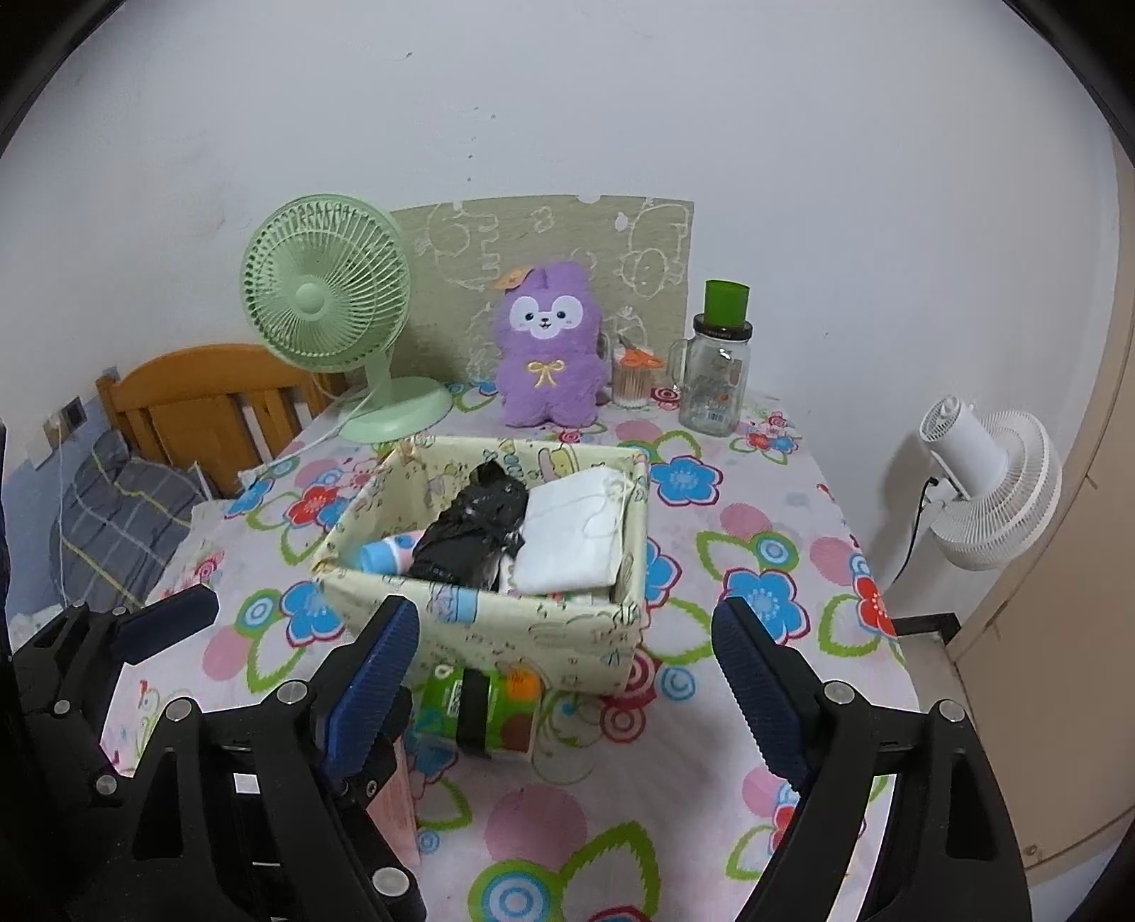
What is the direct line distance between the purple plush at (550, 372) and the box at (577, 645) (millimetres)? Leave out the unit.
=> 362
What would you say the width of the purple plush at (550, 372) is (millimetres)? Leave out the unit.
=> 122
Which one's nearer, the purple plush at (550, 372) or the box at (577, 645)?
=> box
